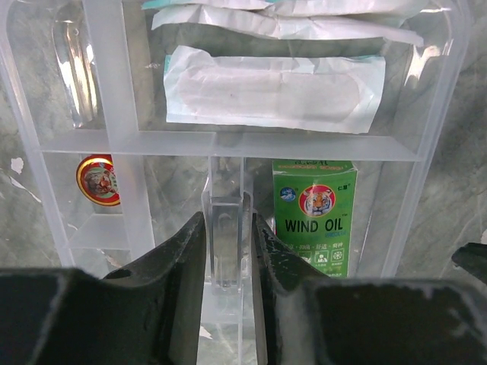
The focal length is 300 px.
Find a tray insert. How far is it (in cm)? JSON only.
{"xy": [265, 144], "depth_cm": 13.2}
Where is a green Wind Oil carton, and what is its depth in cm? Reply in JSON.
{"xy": [313, 217], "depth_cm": 12.6}
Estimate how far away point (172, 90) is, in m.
0.12
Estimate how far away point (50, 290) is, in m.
0.03
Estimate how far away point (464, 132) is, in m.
0.13
